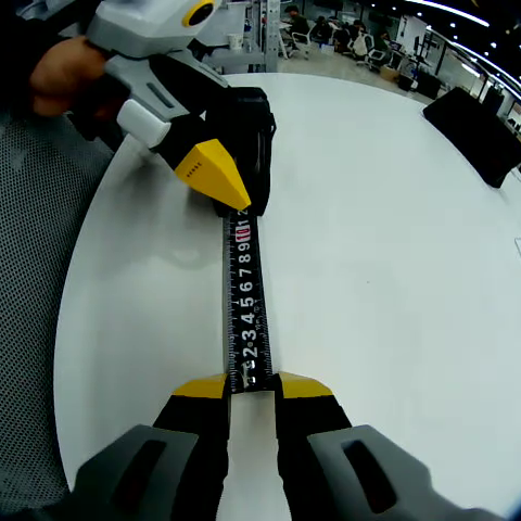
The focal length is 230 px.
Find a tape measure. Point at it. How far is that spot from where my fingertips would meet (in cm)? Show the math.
Where the fingertips would meet: pixel (252, 372), depth ≈ 12.5 cm
Tape measure: pixel (250, 364), depth ≈ 11.6 cm
Ahead = object depth - fingertip depth = 11.6 - 12.5 = -0.9 cm
Right of the fingertips ≈ -0.2 cm
Down from the fingertips ≈ -1.0 cm
Total distance = √(ahead² + right² + down²) = √((-0.9)² + (-0.2)² + (-1.0)²) = 1.4 cm
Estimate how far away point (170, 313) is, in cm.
14.5
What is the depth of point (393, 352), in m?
0.13
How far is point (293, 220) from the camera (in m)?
0.17
